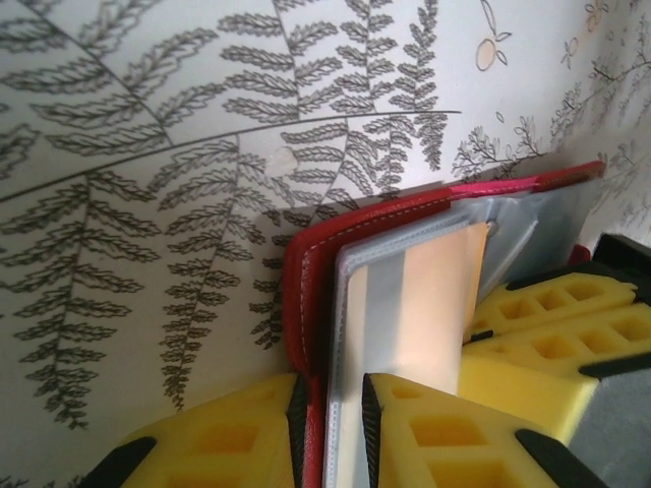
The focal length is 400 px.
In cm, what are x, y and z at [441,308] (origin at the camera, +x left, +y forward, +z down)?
(-3.2, 11.1, 1.8)

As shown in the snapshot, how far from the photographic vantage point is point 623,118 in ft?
0.616

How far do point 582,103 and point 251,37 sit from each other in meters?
0.144

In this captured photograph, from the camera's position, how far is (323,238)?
84 millimetres

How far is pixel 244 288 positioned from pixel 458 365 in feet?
0.254

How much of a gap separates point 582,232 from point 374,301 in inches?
6.76

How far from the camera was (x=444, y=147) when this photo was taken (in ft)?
0.354

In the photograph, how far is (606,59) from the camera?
15.4cm

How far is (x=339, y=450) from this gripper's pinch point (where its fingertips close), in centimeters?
2.6

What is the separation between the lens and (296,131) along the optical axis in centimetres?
7.7

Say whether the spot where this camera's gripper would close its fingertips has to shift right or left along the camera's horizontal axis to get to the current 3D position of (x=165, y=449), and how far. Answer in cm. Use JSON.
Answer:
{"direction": "left", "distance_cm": 2.6}

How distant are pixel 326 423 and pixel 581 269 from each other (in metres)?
0.110

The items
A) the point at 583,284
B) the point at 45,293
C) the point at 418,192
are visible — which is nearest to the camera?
the point at 45,293

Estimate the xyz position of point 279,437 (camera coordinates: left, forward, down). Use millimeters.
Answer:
(8, 62, 30)

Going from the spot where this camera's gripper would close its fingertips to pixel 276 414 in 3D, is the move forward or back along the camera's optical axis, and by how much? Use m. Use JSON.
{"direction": "back", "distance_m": 0.025}

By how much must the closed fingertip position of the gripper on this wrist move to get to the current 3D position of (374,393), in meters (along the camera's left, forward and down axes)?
(-0.007, -0.017, -0.006)

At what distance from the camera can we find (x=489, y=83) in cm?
11.1

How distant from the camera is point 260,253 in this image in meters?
0.081

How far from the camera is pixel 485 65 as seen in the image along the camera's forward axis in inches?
4.20

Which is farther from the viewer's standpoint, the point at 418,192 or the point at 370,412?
the point at 418,192

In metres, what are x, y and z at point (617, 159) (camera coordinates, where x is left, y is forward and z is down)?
(-0.151, 0.205, -0.045)

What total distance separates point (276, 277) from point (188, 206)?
0.026 meters

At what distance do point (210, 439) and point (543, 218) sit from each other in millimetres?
137

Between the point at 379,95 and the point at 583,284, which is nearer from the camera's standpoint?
the point at 379,95

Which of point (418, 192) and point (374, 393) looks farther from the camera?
point (418, 192)

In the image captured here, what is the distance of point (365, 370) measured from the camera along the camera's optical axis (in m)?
0.099

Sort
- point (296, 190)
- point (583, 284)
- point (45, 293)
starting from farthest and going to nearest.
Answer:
point (583, 284) > point (296, 190) > point (45, 293)
